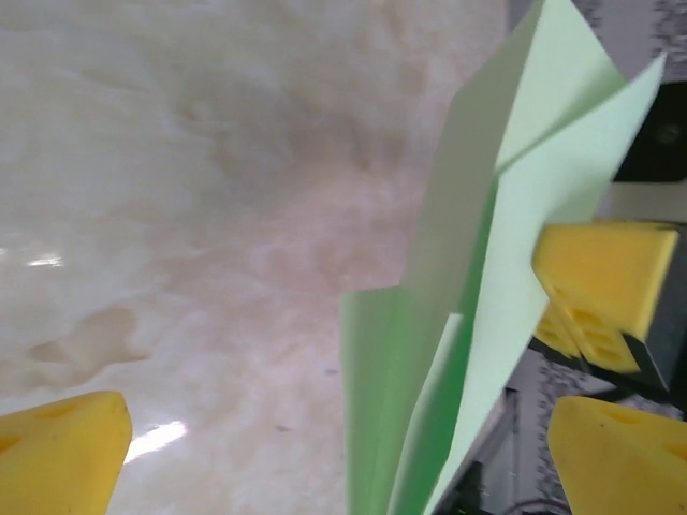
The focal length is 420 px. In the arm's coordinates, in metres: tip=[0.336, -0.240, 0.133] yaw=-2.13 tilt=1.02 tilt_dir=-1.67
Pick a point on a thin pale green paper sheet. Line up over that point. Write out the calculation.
Thin pale green paper sheet: pixel (507, 109)
Where the gripper would land: (82, 336)
Gap right in the image: about 0.043 m
Gap up in the image: about 0.073 m
Image right, in the arm's axes = (cos(yaw), sin(yaw)) = (cos(-2.13), sin(-2.13)) = (-0.531, -0.848)
Image up, in the arm's axes = (-sin(yaw), cos(yaw)) = (0.848, -0.531)
Move = gap right * image right + gap up * image up = 0.043 * (-0.531, -0.848) + 0.073 * (0.848, -0.531) = (0.039, -0.075) m
Target = tip + move = (0.336, -0.240) + (0.039, -0.075) = (0.375, -0.315) m
Length of the move = sqrt(0.039^2 + (-0.075)^2) = 0.085 m
Lined up to begin with (within 0.02 m)? 0.085 >= 0.02, so no
